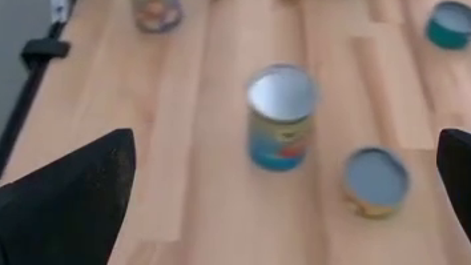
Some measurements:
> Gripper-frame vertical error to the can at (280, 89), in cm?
Down: 10.6 centimetres.
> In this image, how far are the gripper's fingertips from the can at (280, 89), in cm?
30.6 centimetres.
